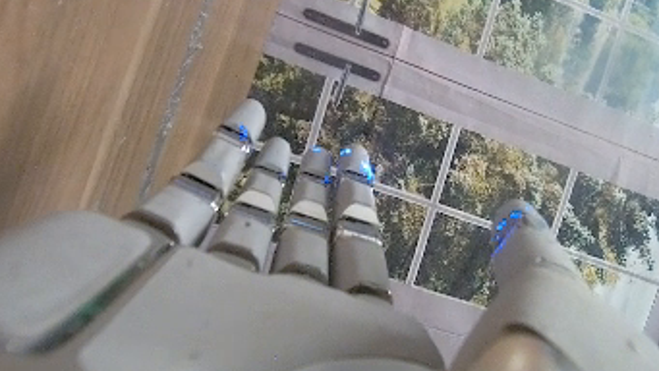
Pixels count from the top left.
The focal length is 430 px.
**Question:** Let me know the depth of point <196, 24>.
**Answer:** 0.341 m

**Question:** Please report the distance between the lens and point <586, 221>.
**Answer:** 0.632 m

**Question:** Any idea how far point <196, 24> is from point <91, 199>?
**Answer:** 0.142 m

